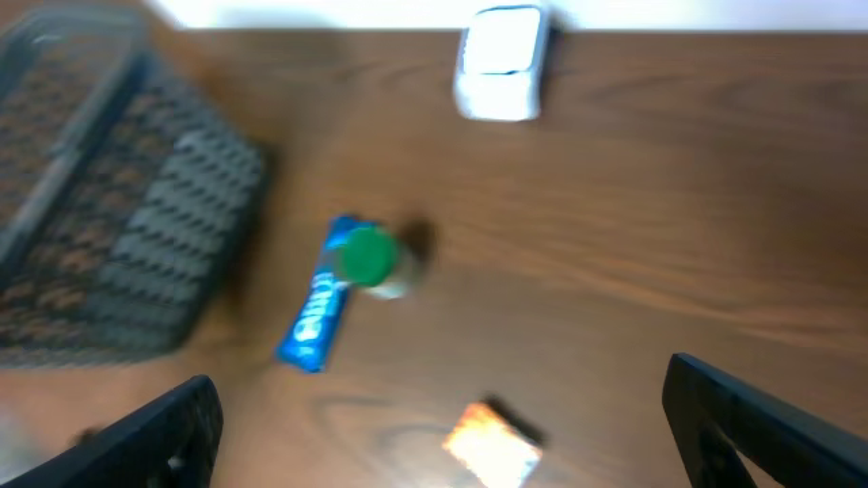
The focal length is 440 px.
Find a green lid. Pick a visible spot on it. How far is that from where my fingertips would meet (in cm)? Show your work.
Where the fingertips would meet: pixel (429, 403), depth ≈ 9.5 cm
Green lid: pixel (369, 251), depth ≈ 48.4 cm
Ahead = object depth − fingertip depth = 48.4 − 9.5 = 38.9 cm
Right of the fingertips ≈ -6.6 cm
Down from the fingertips ≈ -2.5 cm
Total distance = √(ahead² + right² + down²) = √(38.9² + (-6.6)² + (-2.5)²) = 39.5 cm
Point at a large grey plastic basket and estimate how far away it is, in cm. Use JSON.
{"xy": [130, 171], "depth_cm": 47.0}
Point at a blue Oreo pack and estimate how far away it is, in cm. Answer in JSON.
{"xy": [305, 346], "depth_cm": 53.8}
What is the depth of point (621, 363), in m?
0.44
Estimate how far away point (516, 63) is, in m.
0.52
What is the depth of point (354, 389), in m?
0.53
